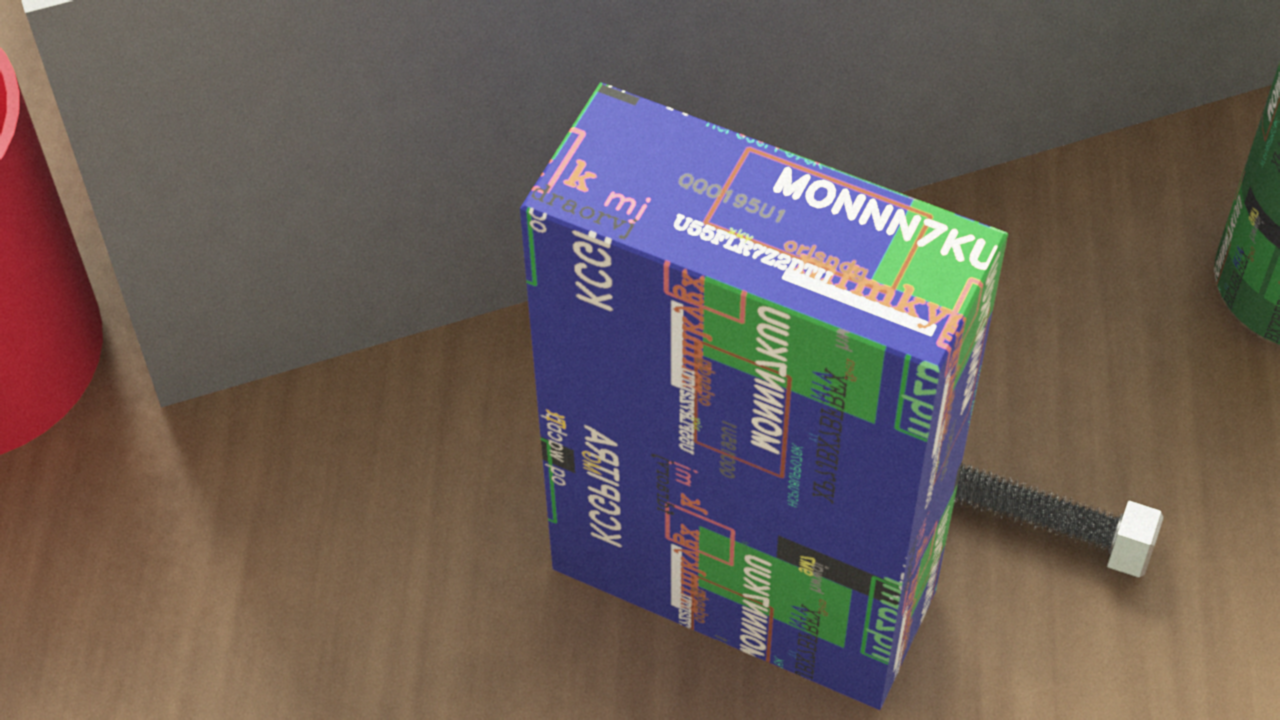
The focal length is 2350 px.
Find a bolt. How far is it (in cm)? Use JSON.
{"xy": [1069, 518], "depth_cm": 63.9}
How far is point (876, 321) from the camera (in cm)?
49.1
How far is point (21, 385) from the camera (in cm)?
65.2
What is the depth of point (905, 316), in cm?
49.1
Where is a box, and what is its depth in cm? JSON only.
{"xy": [751, 386], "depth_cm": 52.3}
